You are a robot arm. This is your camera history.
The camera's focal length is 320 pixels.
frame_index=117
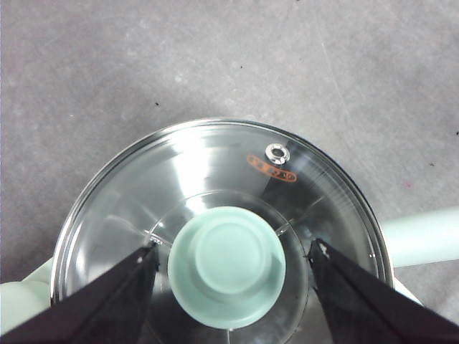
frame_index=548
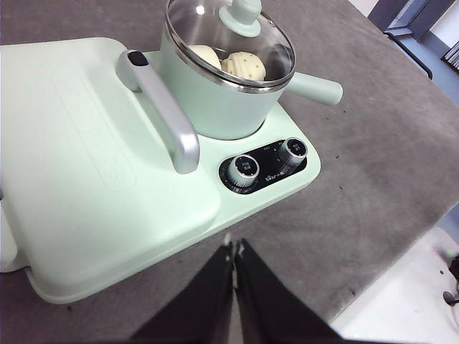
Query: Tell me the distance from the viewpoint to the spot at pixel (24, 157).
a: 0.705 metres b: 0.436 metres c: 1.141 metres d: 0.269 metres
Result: d
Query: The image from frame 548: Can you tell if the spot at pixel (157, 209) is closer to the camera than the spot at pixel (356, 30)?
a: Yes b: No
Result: a
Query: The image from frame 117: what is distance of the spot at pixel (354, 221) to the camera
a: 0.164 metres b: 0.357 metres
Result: a
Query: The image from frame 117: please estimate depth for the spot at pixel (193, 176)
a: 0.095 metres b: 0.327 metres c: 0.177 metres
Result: c
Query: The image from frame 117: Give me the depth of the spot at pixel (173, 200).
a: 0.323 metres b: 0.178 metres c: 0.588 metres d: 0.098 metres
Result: b
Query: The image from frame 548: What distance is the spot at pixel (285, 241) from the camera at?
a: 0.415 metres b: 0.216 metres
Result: a
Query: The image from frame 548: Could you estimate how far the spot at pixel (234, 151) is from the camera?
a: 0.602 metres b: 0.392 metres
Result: b
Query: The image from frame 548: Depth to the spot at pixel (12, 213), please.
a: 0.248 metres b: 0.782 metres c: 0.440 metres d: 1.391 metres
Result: a
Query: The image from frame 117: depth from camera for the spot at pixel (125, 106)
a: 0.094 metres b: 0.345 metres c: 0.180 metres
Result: b
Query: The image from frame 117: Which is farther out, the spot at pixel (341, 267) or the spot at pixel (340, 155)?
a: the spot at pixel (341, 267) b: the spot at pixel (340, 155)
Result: b
